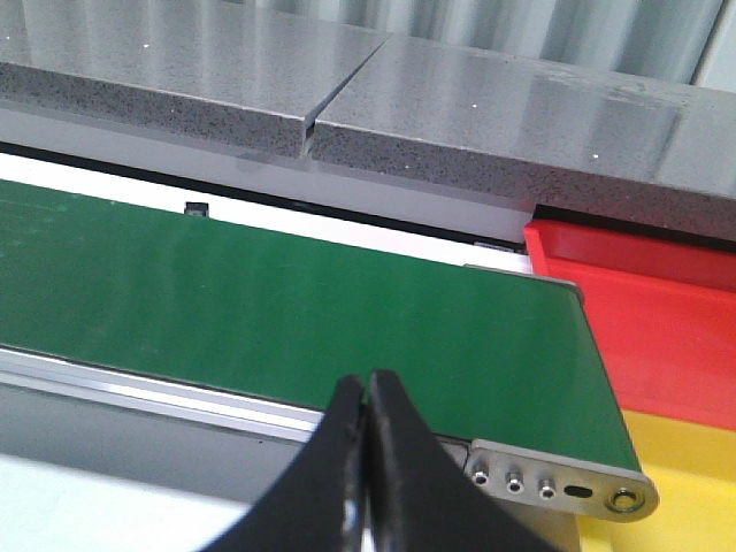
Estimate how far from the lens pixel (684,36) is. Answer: 1.01 m
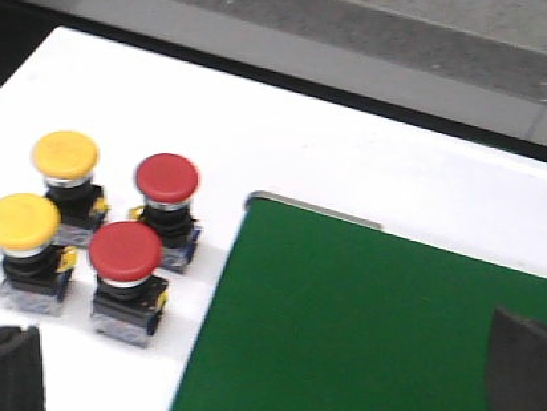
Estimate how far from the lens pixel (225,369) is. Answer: 0.31 m
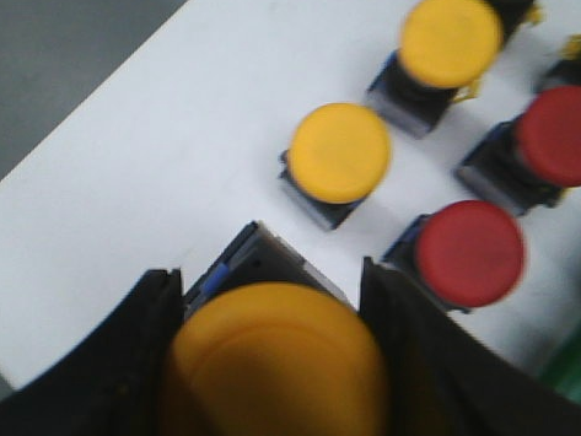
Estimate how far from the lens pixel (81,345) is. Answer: 0.09 m
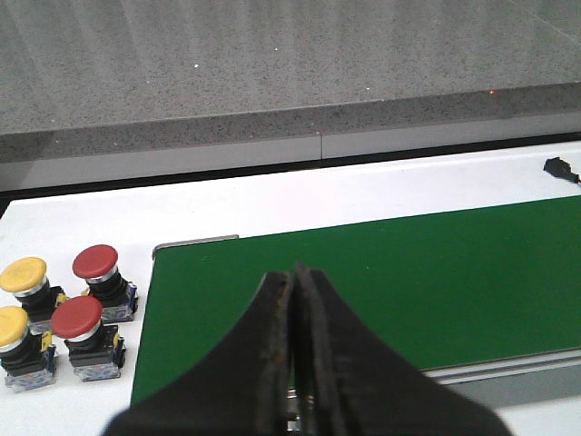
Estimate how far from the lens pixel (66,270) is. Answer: 0.49 m
